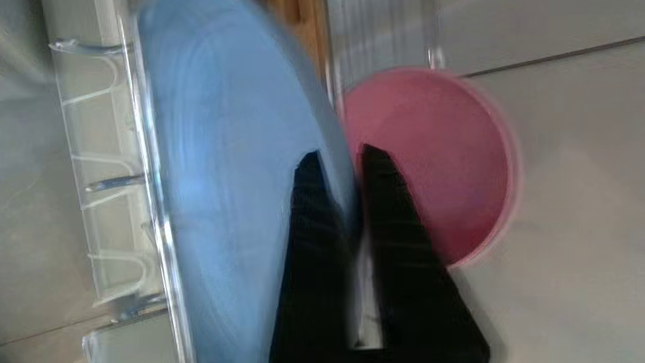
Operator: Measure the spot at (580, 249) to the spot at (522, 104), straight line. (Unit: cm) Roughly is fine. Answer in a sentence.
Robot: The distance of the spot at (580, 249) from the spot at (522, 104) is about 12 cm.
Operator: how much further is the spot at (59, 40) than the spot at (371, 127) from the cam
(Unit: cm) Roughly is fine. Answer in a sentence.
Robot: In this image, the spot at (59, 40) is behind the spot at (371, 127) by roughly 20 cm.
Operator: Which sits closer to the camera, the spot at (580, 249) or the spot at (59, 340), in this frame? Answer in a sentence.
Robot: Of the spot at (580, 249) and the spot at (59, 340), the one in front from the camera's view is the spot at (580, 249).
Operator: What's the distance between the spot at (59, 340) and the spot at (371, 127)? (Unit: cm) Roughly is fine. Answer in a sentence.
Robot: The direct distance between the spot at (59, 340) and the spot at (371, 127) works out to 67 cm.
Operator: How far away does the spot at (583, 166) sit from the point where this was shot? (Unit: cm) Roughly is fine. Answer in a sentence.
Robot: The z-distance from the camera to the spot at (583, 166) is 28 cm.
Operator: how far apart the spot at (583, 166) and the spot at (573, 129)
(Unit: cm) Roughly is fine. Answer in a sentence.
Robot: The 3D distance between the spot at (583, 166) and the spot at (573, 129) comes to 3 cm.
